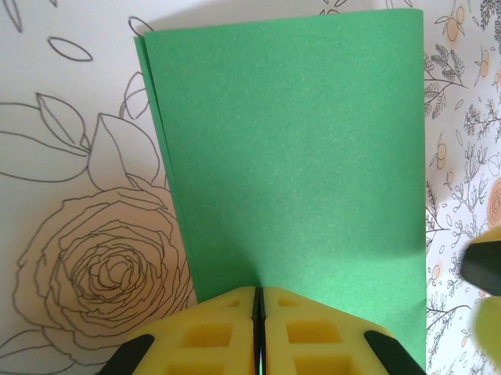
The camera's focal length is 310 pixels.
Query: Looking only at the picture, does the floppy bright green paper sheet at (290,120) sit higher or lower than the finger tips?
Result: higher
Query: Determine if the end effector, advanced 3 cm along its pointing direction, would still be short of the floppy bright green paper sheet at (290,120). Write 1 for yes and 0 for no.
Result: 0
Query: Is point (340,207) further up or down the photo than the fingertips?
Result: up
